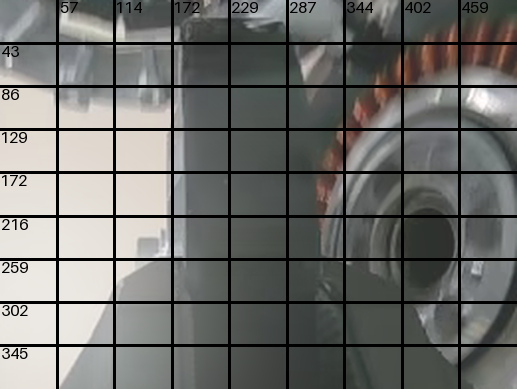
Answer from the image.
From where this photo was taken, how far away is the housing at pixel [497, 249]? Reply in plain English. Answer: Estimated at 12.1 cm.
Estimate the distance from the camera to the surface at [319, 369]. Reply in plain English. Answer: About 8.2 cm.
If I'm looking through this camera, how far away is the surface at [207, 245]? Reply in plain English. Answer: That's 8.1 cm.
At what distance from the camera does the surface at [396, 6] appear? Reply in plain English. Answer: Maybe 14.6 cm.
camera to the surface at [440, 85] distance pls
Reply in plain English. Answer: The surface at [440, 85] sits about 13.8 cm away.
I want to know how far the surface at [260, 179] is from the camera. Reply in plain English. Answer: Estimated at 8.5 cm.
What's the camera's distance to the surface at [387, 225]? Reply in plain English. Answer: Estimated at 14.3 cm.
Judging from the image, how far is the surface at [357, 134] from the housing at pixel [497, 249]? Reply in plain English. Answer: Roughly 4.4 cm.
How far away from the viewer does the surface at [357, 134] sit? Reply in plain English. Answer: Depth: 15.7 cm.
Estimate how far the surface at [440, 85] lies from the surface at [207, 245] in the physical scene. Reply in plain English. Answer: My estimate is 7.1 cm.
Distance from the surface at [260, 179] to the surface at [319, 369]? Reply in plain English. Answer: Around 2.1 cm.
